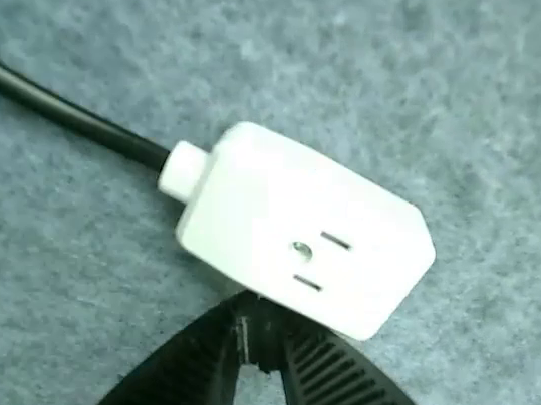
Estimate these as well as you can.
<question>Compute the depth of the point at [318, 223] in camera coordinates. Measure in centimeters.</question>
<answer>~8.5 cm.</answer>
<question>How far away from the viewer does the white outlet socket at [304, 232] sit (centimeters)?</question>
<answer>~8.7 cm.</answer>
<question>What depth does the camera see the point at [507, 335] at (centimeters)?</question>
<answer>~12.9 cm.</answer>
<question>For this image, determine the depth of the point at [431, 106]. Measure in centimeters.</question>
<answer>~9.5 cm.</answer>
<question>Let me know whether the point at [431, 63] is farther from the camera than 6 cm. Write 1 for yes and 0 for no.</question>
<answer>1</answer>
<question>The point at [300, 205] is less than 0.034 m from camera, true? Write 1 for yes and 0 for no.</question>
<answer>0</answer>
